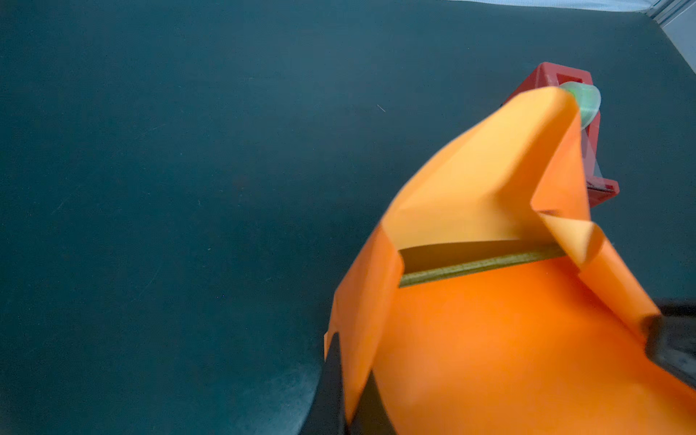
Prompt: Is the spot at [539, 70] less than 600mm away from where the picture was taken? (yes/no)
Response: yes

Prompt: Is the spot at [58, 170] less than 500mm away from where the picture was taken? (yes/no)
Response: yes

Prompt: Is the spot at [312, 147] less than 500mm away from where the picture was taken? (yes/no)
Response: yes

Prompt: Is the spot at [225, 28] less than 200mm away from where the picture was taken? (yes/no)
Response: no

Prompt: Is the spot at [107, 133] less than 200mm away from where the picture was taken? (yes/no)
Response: no

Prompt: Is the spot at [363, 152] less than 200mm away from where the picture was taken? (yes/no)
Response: no

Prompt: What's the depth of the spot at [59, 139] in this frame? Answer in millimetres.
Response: 249

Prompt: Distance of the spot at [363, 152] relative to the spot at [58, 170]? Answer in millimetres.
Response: 307

